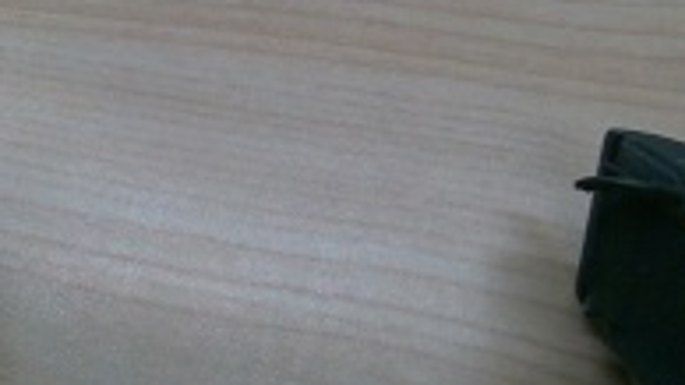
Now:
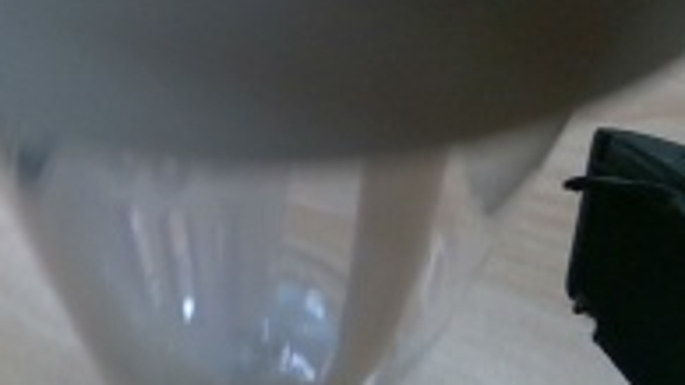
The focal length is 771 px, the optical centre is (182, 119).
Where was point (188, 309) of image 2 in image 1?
out of view
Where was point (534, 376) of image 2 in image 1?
out of view
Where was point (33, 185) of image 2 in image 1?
out of view
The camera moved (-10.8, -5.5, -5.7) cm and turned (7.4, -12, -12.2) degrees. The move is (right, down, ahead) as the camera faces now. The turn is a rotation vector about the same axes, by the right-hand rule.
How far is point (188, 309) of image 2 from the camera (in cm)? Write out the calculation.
Match in image 1: out of view, so can't triangulate
Estimated depth ≈ 18.7 cm
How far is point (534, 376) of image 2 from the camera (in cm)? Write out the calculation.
Match in image 1: out of view, so can't triangulate
Estimated depth ≈ 17.9 cm
